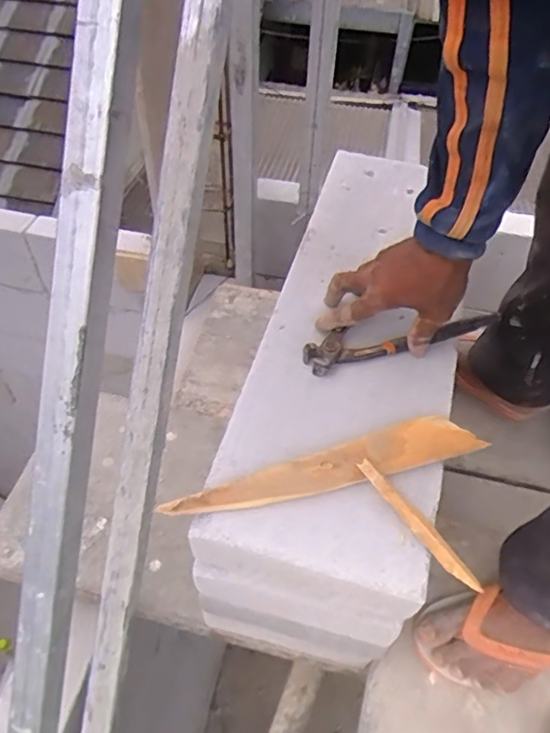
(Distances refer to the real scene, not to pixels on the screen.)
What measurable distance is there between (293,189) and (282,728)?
0.97m

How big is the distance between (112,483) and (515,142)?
0.66 m

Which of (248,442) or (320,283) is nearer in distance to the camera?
(248,442)

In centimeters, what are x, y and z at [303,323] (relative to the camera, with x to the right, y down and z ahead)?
(3.1, -4.6, 61.5)

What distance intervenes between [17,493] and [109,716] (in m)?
0.33

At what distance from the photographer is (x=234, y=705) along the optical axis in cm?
251.1

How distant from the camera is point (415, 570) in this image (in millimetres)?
447

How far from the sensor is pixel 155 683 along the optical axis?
1.21 metres

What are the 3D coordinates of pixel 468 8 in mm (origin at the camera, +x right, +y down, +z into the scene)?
(124, -231, 371)

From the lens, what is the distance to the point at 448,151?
0.44 meters

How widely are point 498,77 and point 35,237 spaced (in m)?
1.39

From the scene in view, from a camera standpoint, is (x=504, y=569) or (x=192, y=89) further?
(x=504, y=569)

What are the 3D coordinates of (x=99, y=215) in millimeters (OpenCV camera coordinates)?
(-132, -113, 418)

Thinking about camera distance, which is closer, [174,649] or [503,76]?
[503,76]

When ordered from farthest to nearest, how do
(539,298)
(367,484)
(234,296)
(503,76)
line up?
(234,296) > (539,298) > (367,484) > (503,76)

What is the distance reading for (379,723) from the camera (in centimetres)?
58.4

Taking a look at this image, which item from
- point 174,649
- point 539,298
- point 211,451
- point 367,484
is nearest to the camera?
point 367,484

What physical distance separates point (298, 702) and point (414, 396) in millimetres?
427

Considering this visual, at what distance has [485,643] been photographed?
0.60 metres

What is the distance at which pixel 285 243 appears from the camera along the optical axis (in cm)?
132.8

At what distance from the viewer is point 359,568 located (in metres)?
0.44

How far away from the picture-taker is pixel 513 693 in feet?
1.99

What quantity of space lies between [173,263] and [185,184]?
0.08m
